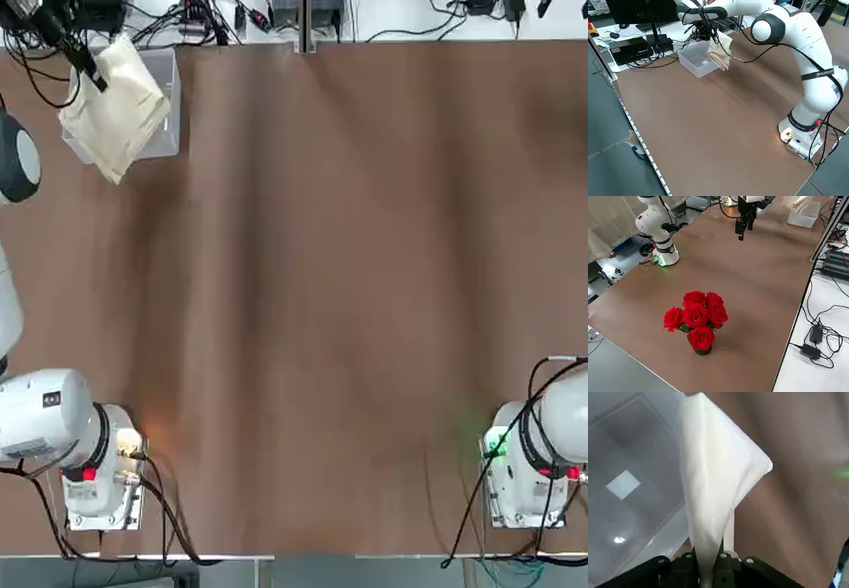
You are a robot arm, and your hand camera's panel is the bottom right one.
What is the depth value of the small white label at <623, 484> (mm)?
295 mm
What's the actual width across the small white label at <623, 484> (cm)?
4.7 cm
